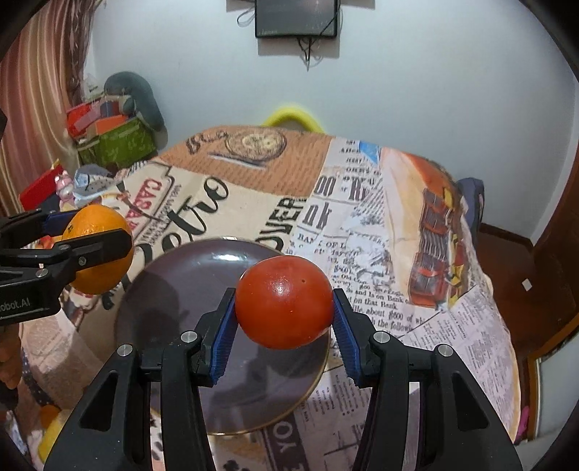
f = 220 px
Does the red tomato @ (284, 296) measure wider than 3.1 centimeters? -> yes
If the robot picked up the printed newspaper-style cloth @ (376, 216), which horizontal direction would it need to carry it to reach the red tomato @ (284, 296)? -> left
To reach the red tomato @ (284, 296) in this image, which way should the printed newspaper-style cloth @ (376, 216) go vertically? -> down
